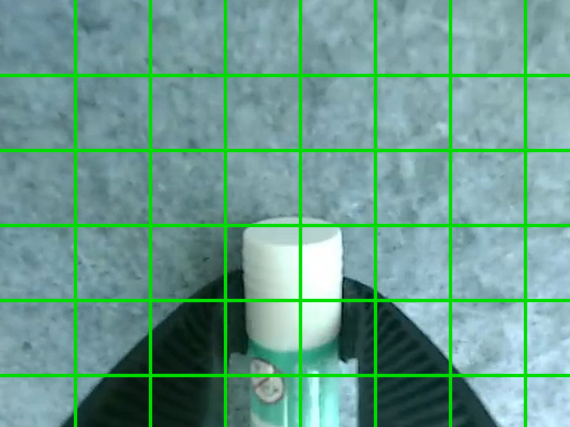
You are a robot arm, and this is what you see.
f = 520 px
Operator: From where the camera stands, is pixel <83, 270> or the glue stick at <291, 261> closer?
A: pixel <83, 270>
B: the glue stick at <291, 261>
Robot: B
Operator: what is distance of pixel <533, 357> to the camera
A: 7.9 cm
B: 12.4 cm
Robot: B
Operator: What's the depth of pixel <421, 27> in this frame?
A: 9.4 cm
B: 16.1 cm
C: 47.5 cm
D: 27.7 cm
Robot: A
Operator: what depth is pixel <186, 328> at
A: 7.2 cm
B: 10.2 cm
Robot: B
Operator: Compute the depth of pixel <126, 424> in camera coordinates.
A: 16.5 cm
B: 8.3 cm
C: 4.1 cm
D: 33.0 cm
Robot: B
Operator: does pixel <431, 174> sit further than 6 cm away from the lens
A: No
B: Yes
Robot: B
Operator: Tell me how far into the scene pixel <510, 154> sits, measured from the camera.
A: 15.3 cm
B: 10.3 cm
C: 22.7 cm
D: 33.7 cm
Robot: B
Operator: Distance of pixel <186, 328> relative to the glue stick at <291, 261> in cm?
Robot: 2.4 cm
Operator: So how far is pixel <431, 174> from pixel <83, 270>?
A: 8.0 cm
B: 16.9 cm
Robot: A
